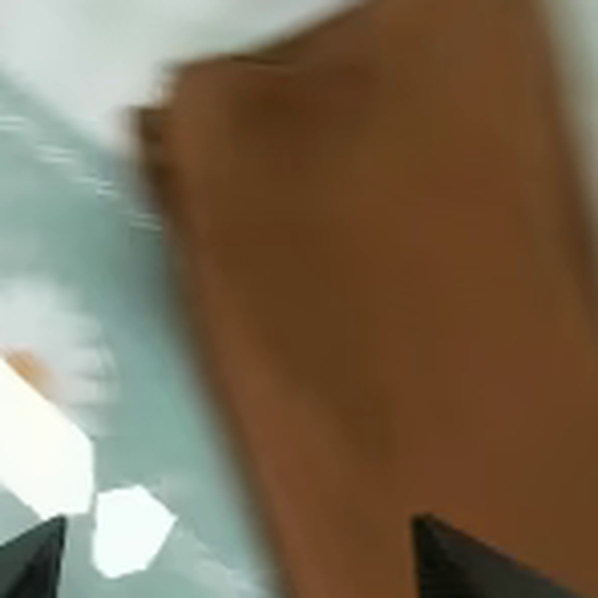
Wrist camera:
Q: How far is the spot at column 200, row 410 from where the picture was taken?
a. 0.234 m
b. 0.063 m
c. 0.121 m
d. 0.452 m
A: d
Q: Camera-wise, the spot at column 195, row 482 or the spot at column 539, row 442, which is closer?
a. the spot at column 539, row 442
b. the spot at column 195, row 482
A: a
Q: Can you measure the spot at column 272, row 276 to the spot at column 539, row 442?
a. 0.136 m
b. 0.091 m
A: a
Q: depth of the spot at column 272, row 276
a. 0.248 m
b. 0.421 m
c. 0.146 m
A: b
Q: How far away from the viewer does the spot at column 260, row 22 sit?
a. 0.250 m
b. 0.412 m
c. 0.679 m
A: b
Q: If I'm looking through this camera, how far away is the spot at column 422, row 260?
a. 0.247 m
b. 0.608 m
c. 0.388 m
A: c
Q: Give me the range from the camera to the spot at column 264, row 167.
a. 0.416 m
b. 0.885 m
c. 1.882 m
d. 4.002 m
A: a
